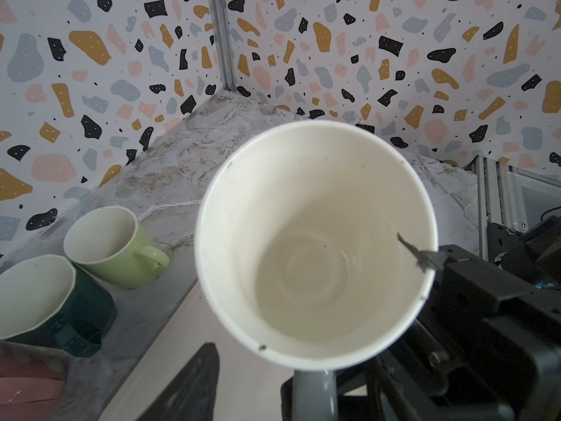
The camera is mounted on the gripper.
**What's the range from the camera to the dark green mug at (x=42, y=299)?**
Close to 0.285 metres.

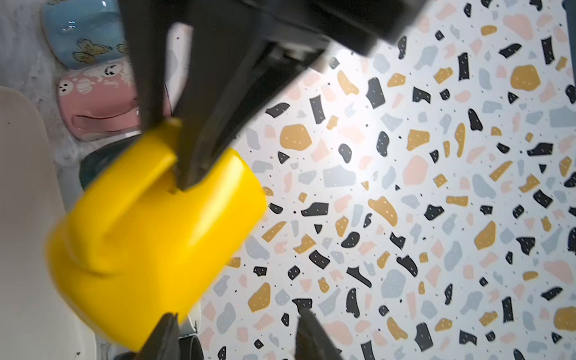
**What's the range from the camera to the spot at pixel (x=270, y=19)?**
Close to 0.069 metres.

